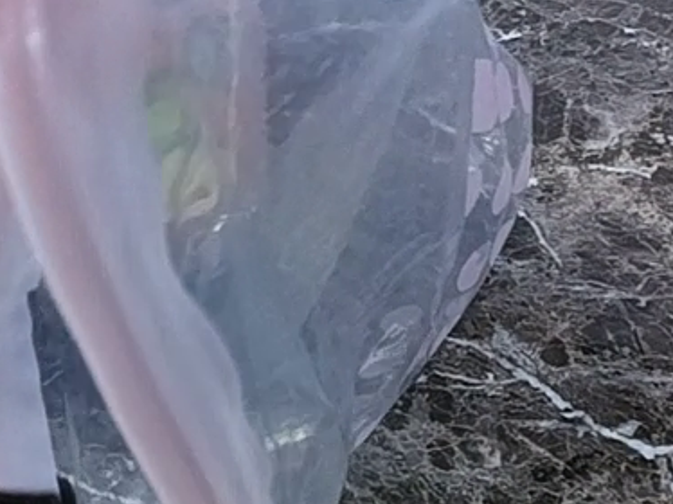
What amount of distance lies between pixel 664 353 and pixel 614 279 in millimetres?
53

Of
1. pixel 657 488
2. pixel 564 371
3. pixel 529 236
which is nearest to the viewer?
pixel 657 488

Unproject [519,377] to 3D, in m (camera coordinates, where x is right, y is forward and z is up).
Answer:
(0.103, 0.330, -0.068)

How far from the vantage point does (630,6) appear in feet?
1.424

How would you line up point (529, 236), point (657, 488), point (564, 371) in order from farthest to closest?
point (529, 236) > point (564, 371) > point (657, 488)

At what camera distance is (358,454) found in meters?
0.336

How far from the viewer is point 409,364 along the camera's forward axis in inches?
13.43

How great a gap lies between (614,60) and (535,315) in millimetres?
212

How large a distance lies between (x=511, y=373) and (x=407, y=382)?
60 millimetres

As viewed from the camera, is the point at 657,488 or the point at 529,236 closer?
the point at 657,488

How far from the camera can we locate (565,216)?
368 millimetres

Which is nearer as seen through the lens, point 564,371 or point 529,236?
point 564,371

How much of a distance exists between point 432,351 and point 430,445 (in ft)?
0.177

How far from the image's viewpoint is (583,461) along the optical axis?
29.6cm

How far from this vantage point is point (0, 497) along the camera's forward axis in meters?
0.093

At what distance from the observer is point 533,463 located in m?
0.305

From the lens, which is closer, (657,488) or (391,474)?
(657,488)

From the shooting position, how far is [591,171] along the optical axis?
378 mm

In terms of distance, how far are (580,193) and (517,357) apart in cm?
11.5

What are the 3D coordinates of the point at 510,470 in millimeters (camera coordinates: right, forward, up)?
(94, 306, -114)

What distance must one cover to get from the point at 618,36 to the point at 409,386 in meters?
0.307

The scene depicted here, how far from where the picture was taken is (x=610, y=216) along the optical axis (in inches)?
14.11

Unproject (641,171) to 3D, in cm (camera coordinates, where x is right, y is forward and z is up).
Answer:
(19.8, 36.5, 5.2)
